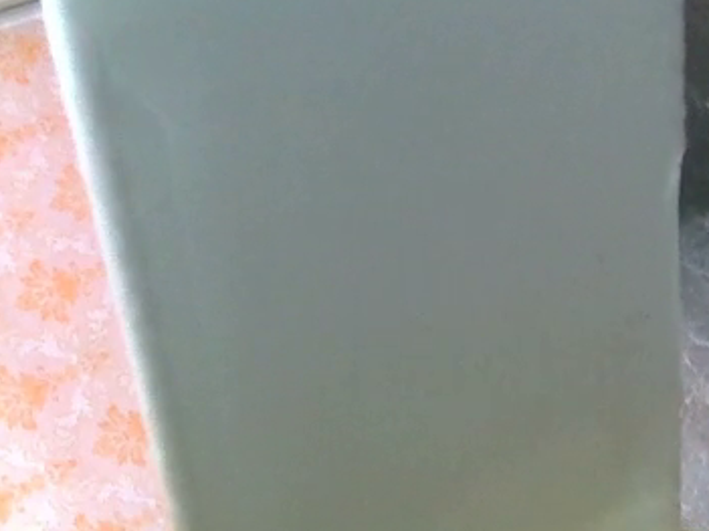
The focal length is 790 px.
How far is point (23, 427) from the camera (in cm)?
65.9
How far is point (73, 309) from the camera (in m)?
0.69
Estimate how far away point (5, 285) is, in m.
0.67
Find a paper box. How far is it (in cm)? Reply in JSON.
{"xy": [404, 352], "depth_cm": 5.8}
